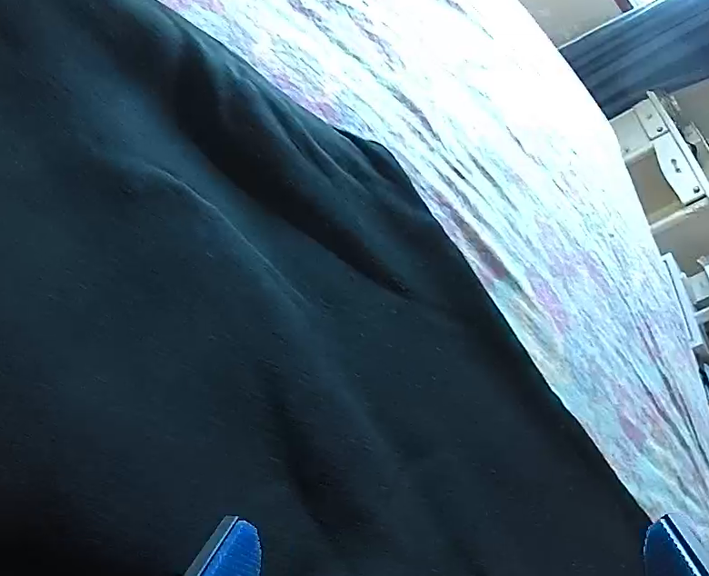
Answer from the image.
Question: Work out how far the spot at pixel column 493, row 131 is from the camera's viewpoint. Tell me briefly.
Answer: 61.2 cm or so.

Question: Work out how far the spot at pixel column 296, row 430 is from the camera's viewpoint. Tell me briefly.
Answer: 18.4 cm or so.

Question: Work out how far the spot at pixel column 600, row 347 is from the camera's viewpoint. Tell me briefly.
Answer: 54.6 cm or so.

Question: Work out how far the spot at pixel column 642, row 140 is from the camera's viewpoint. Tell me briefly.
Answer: 282.1 cm or so.

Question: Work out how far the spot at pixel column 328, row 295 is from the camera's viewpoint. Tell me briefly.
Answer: 24.0 cm or so.

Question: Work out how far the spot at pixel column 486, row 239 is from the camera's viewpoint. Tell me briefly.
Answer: 44.0 cm or so.

